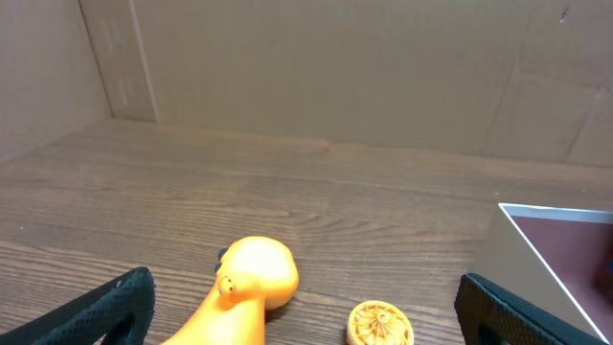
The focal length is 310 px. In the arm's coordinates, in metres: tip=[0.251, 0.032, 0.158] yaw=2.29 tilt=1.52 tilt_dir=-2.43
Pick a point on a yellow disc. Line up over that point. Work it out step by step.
Yellow disc: pixel (377, 322)
Where the gripper would land: below the image
Gap right in the image ~ 0.065 m
Gap up in the image ~ 0.091 m
Image right, in the arm's axes = (cos(yaw), sin(yaw)) = (cos(2.29), sin(2.29)) = (-0.659, 0.752)
Image up, in the arm's axes = (-sin(yaw), cos(yaw)) = (-0.752, -0.659)
Move = gap right * image right + gap up * image up = 0.065 * (-0.659, 0.752) + 0.091 * (-0.752, -0.659) = (-0.111, -0.011) m
New position = tip + move = (0.251, 0.032) + (-0.111, -0.011) = (0.140, 0.021) m
Length of the move = sqrt((-0.111)**2 + (-0.011)**2) = 0.112 m
Already lined up (within 0.02 m)? 0.112 >= 0.02, so no
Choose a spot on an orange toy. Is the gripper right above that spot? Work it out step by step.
Orange toy: pixel (256, 282)
Where the gripper would land: below the image
Gap right in the image ~ -0.032 m
Gap up in the image ~ 0.096 m
Image right, in the arm's axes = (cos(yaw), sin(yaw)) = (cos(2.29), sin(2.29)) = (-0.659, 0.752)
Image up, in the arm's axes = (-sin(yaw), cos(yaw)) = (-0.752, -0.659)
Move = gap right * image right + gap up * image up = -0.032 * (-0.659, 0.752) + 0.096 * (-0.752, -0.659) = (-0.051, -0.087) m
New position = tip + move = (0.251, 0.032) + (-0.051, -0.087) = (0.200, -0.055) m
Length of the move = sqrt((-0.051)**2 + (-0.087)**2) = 0.101 m
Lined up (within 0.02 m)? 0.101 >= 0.02, so no
